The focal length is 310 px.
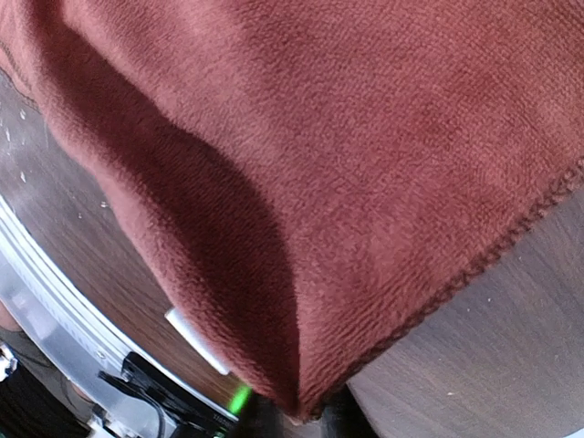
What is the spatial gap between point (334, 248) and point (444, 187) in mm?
34

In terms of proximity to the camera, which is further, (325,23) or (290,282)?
(290,282)

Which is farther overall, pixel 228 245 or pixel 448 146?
pixel 228 245

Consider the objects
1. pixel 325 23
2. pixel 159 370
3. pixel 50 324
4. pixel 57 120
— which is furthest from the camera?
pixel 50 324

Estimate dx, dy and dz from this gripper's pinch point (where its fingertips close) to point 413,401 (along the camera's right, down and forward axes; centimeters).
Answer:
(5.5, 3.5, 3.2)

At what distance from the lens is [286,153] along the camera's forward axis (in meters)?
0.080

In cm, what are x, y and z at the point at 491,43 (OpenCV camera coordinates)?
(4.4, -3.9, 5.2)

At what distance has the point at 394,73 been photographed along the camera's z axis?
0.063 m

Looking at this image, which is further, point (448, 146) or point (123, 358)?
point (123, 358)

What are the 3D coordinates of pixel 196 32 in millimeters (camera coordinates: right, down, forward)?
(-27, -50, 70)

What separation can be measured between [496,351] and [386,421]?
3.17 inches

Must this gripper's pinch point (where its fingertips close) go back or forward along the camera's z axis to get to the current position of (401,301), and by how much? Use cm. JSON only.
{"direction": "back", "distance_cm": 1.7}

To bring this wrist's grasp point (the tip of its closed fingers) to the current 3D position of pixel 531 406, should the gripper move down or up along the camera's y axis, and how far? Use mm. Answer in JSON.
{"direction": "down", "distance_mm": 41}

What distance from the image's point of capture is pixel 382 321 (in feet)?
0.249

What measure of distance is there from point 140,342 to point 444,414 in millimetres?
203

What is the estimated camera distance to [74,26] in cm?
8.0

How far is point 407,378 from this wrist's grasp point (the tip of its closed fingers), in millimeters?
56

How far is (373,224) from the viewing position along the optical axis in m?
0.079

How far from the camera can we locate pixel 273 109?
2.95 inches

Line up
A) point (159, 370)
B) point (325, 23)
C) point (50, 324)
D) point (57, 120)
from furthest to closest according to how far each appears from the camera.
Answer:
1. point (50, 324)
2. point (159, 370)
3. point (57, 120)
4. point (325, 23)

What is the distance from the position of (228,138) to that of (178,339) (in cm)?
13.8

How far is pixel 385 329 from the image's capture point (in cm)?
7.6

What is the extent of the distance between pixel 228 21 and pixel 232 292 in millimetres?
74

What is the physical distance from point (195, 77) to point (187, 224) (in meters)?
0.042

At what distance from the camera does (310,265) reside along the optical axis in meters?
0.088

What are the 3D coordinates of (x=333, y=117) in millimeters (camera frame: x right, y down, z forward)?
(9, -24, 73)

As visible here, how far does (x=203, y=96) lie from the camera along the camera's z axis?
7.9 cm
